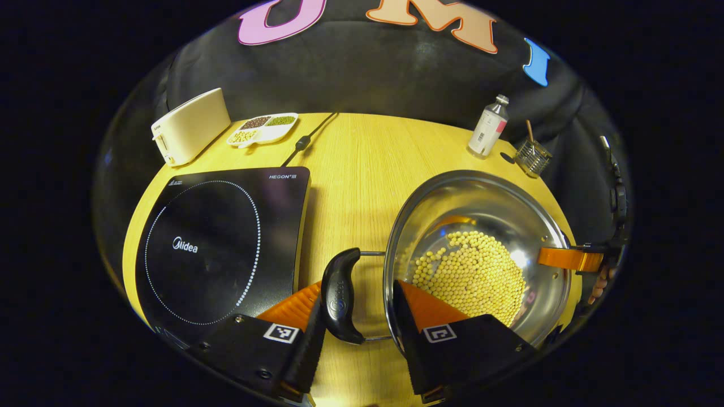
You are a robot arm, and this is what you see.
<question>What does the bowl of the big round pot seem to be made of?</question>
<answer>It seems to be made of shiny metal, probably stainless steel.</answer>
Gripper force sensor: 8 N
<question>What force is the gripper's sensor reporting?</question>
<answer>The gripper's force sensor is reporting 8 N.</answer>
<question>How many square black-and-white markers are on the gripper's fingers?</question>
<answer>Two</answer>
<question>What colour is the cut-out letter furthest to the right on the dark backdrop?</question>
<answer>Blue</answer>
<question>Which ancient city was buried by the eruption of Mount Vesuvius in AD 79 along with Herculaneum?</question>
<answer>Pompeii</answer>
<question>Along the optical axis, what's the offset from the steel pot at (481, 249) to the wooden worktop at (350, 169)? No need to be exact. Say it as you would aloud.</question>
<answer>eight centimetres</answer>
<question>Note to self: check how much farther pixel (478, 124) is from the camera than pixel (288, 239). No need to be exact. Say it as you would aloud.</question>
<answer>sixteen centimetres</answer>
